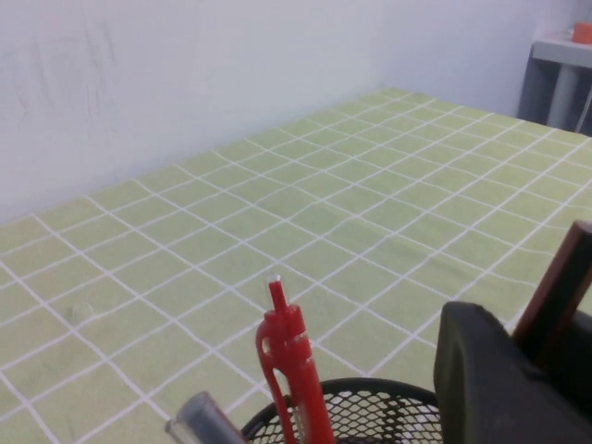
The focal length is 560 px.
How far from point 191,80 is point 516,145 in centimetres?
35.0

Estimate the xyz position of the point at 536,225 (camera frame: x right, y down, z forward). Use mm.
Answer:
(203, -4, 464)

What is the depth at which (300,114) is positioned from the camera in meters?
0.70

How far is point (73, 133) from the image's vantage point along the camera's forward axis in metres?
0.50

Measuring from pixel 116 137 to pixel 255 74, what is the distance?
0.580ft

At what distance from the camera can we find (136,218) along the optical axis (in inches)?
18.81

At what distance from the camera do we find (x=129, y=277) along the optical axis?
0.41 m

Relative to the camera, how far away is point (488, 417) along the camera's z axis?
71 millimetres

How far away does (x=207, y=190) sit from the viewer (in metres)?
0.52

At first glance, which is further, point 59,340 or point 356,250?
point 356,250

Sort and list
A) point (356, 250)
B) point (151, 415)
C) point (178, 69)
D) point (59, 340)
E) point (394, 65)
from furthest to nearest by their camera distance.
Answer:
point (394, 65) → point (178, 69) → point (356, 250) → point (59, 340) → point (151, 415)

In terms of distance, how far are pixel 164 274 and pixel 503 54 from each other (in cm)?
85.3

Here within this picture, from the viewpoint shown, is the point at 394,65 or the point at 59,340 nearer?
the point at 59,340

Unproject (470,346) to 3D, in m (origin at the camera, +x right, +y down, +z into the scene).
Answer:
(0.030, 0.019, 0.094)

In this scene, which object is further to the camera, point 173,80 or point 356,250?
point 173,80

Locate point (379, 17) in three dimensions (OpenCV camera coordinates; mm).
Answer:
(117, -278, 735)

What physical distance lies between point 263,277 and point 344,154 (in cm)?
23.4

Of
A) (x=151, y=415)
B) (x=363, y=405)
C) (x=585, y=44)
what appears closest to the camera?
(x=363, y=405)

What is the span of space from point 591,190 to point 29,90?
1.630ft

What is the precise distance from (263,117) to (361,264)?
0.967 feet

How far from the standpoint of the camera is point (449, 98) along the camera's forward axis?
3.093 feet

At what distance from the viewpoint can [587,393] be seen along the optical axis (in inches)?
3.85

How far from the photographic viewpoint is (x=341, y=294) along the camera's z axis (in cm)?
38.6
